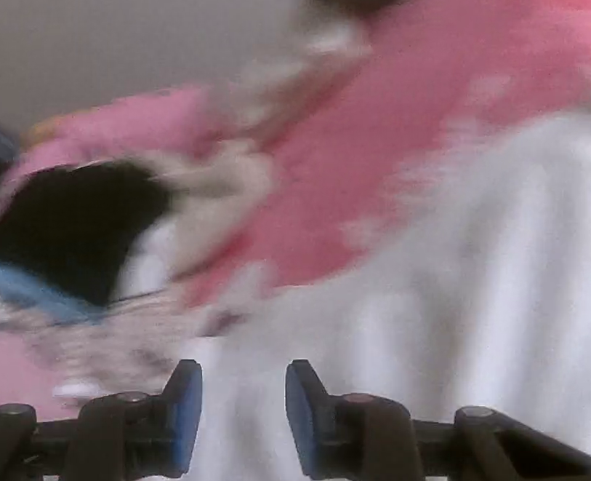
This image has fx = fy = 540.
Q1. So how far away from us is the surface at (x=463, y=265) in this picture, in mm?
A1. 314 mm or so.

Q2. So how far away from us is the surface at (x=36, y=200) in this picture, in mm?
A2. 711 mm or so.

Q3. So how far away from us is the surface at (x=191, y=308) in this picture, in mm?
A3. 678 mm or so.

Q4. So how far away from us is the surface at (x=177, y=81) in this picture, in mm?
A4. 1834 mm or so.

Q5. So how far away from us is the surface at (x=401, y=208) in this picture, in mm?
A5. 424 mm or so.

